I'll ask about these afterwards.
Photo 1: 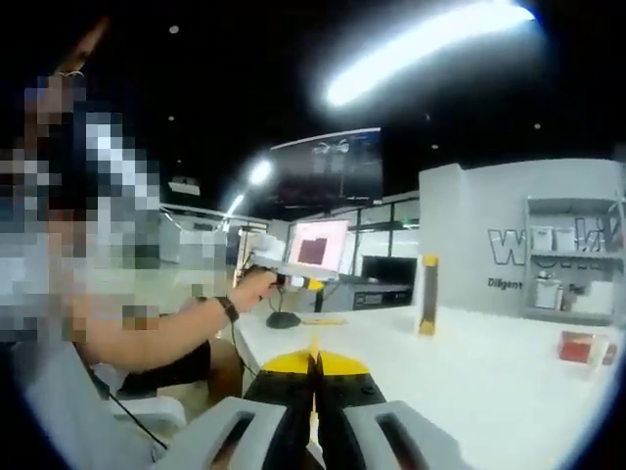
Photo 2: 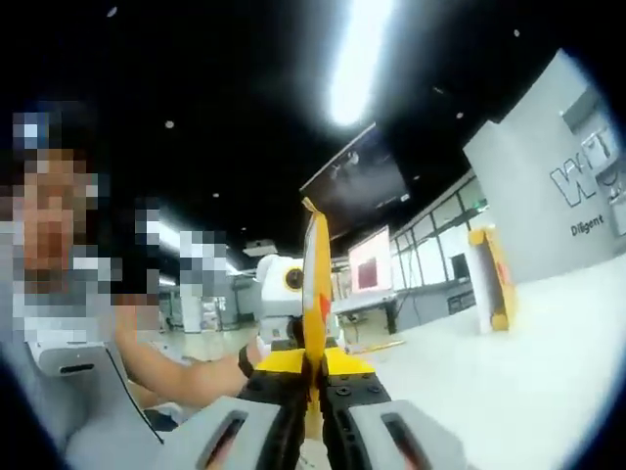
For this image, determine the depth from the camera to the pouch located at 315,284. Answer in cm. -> Close to 9 cm.
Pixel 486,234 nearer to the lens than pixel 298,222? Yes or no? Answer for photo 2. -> yes
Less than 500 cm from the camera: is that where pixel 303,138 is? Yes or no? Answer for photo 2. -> yes
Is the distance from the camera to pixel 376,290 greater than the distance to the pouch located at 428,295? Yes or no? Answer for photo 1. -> yes
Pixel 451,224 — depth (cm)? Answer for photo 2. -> The depth is 362 cm.
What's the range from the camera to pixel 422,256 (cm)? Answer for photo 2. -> Looks like 470 cm.
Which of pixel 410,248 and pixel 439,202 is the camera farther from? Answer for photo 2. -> That's pixel 410,248.
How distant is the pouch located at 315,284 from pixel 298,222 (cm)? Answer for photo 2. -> Roughly 431 cm in a straight line.
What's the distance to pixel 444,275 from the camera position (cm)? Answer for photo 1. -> Roughly 251 cm from the viewpoint.
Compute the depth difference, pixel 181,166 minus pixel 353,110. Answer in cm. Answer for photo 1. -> 130 cm more distance.
